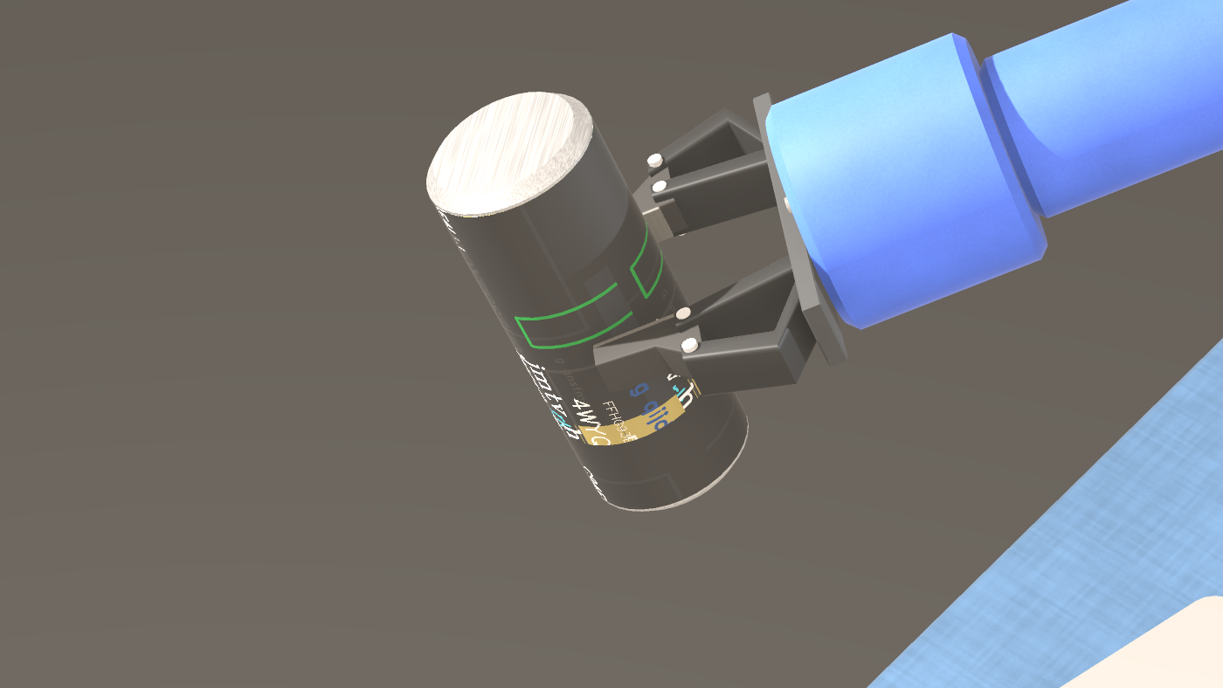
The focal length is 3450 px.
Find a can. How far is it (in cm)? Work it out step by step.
Pixel: (580, 293)
Opposite edges: (484, 106), (689, 500)
Apparent span = √((689 − 484)² + (500 − 106)²) = 444 px
Actual span ≈ 14.0 cm
Distance from the camera = focal length × actual span ÷ apparent span = 3450 × 14.0 ÷ 444 = 108.8 cm
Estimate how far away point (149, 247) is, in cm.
243.7
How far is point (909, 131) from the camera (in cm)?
99.8
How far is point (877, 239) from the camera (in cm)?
100.1
